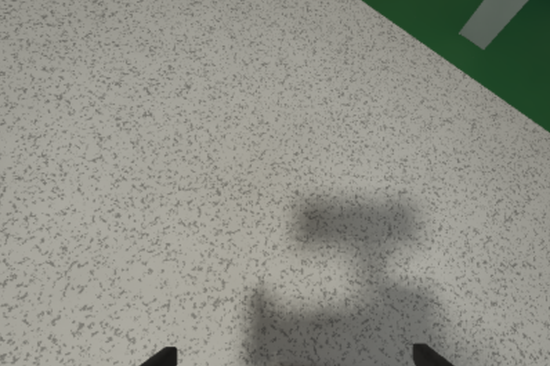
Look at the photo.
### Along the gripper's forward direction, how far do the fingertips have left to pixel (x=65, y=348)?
~0.083 m.

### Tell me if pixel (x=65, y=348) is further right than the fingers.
No.

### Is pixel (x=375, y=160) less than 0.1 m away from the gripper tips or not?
No.

